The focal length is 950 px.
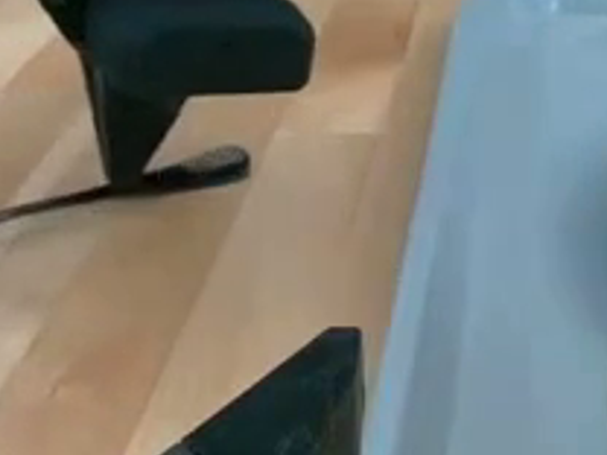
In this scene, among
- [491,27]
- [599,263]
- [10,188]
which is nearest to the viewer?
[599,263]

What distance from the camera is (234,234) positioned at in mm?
360

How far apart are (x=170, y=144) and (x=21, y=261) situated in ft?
0.299

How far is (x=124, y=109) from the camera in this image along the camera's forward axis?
350 millimetres

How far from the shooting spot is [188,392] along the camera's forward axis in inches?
11.61

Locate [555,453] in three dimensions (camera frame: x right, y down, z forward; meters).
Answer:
(0.073, 0.065, 0.267)

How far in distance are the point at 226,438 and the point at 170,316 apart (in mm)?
248

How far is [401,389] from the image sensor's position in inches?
10.03

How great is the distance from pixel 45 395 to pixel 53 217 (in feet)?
0.318

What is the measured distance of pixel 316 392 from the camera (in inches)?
3.49

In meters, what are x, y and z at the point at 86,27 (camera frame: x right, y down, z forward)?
(-0.064, -0.060, 0.290)

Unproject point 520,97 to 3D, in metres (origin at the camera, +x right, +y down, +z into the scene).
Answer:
(0.102, -0.061, 0.433)

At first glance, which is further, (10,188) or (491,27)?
(491,27)

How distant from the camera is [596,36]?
0.480 meters

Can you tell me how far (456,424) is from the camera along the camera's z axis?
0.277m

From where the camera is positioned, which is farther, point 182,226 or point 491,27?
point 491,27

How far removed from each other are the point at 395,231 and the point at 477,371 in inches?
3.09

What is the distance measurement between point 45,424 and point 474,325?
13.7 centimetres

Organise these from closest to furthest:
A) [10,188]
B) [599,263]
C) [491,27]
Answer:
[599,263]
[10,188]
[491,27]

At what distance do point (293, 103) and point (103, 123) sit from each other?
0.375 feet

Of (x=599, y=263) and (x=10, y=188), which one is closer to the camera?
(x=599, y=263)

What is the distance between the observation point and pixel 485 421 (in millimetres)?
278

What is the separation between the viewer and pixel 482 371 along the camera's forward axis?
0.295m
